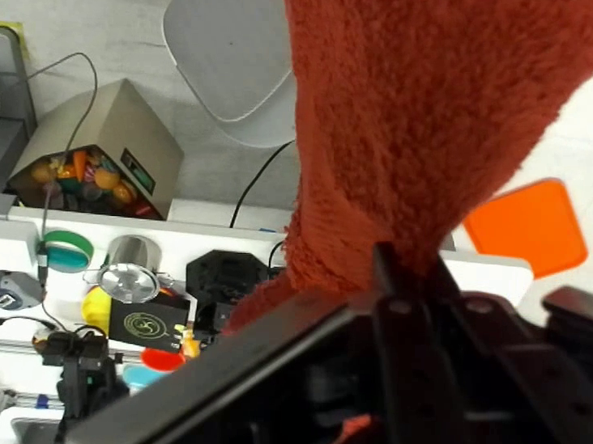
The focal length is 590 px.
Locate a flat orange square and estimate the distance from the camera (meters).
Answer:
[535, 225], 1.704 meters

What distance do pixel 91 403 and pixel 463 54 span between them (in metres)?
1.213

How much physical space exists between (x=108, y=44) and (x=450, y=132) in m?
1.458

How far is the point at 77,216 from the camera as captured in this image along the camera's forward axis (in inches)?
38.50

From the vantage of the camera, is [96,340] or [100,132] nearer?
[96,340]

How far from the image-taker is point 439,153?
140 millimetres

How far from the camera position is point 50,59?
148.0 centimetres

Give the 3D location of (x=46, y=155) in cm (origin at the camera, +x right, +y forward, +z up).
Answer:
(-57.7, 138.5, 15.4)

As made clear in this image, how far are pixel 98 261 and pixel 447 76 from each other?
96.3 centimetres

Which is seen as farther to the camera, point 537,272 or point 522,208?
point 537,272

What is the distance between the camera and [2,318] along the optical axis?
1128 mm

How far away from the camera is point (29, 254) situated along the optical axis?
3.176 ft

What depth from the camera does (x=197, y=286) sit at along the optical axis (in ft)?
3.269

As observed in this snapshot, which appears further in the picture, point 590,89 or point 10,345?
point 590,89

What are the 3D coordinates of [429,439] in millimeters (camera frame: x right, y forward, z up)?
(18, 78, -29)

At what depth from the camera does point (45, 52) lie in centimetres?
146.7

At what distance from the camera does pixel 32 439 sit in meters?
1.579

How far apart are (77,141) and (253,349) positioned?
135.5 cm

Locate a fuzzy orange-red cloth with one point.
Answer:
(429, 76)
